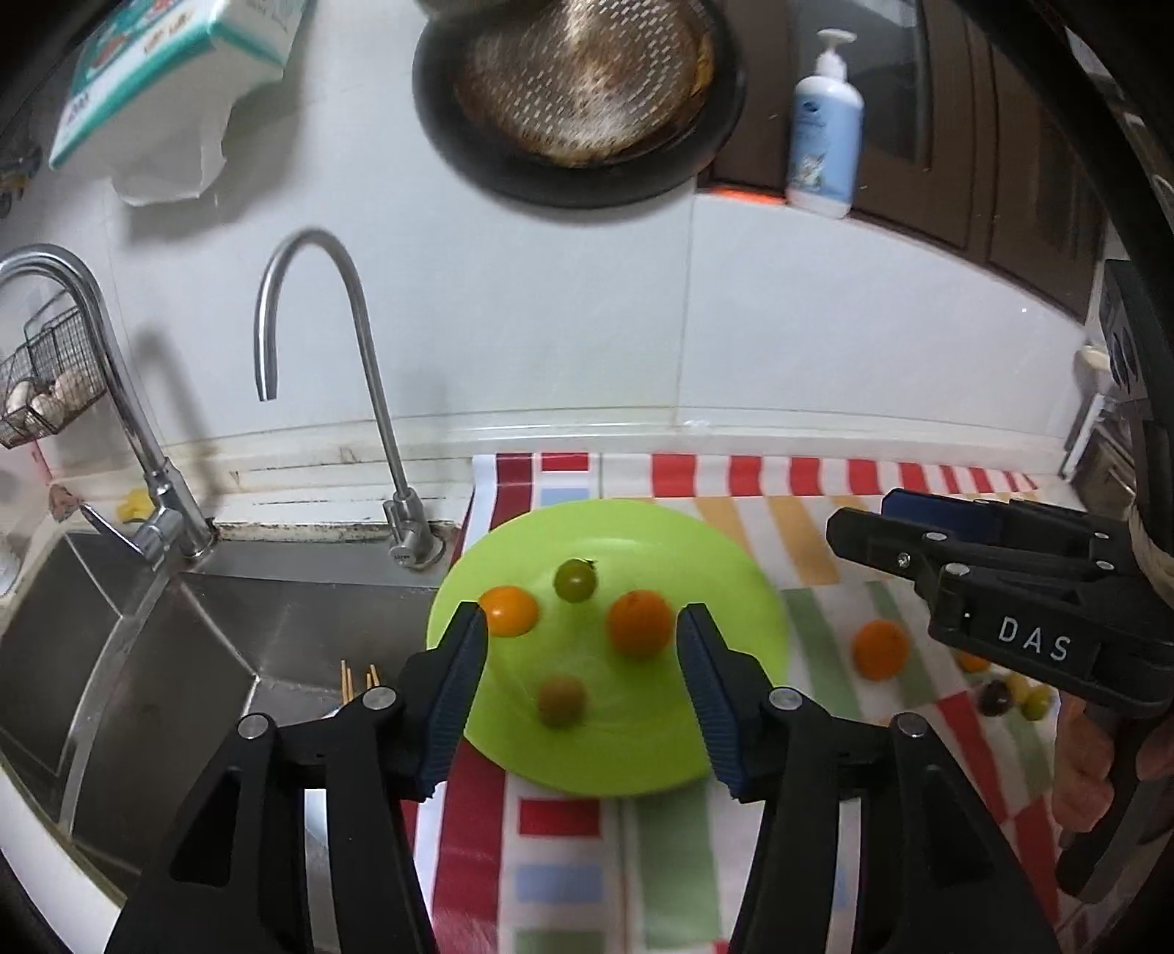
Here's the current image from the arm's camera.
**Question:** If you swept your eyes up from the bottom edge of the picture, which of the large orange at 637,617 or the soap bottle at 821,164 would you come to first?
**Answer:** the large orange

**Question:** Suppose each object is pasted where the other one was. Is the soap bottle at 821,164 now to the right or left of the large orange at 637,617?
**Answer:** left

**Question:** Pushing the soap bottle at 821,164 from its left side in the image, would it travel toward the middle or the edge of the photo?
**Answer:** the edge

